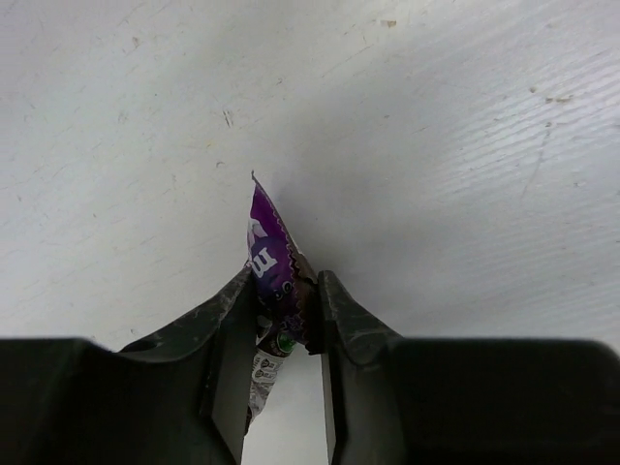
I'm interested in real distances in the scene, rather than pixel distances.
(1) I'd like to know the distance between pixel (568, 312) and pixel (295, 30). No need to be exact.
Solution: 15 cm
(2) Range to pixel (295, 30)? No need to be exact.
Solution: 13 cm
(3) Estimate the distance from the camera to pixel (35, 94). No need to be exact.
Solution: 17 cm
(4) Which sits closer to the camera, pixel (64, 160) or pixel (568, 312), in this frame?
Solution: Pixel (568, 312)
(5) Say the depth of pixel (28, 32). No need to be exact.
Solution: 16 cm
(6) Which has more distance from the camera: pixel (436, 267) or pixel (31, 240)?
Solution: Pixel (31, 240)
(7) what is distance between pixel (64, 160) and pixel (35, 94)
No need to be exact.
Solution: 3 cm
